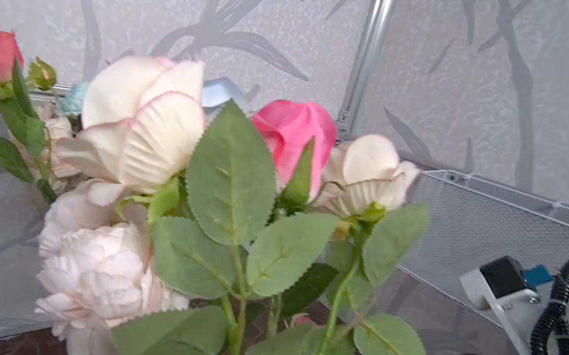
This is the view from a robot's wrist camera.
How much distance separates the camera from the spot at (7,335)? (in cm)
I'd say 51.9 centimetres.
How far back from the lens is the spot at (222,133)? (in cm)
Roughly 15.9 centimetres from the viewpoint.
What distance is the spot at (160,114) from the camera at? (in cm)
That's 15.8 centimetres.
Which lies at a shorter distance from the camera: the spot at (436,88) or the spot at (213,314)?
The spot at (213,314), I think.
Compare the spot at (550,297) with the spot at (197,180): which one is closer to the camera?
That would be the spot at (197,180).
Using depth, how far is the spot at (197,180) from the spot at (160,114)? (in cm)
Straight line: 3.3 centimetres.
